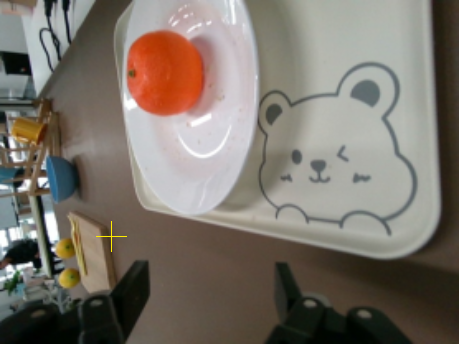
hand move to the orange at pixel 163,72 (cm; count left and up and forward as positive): (4, 13, 6)
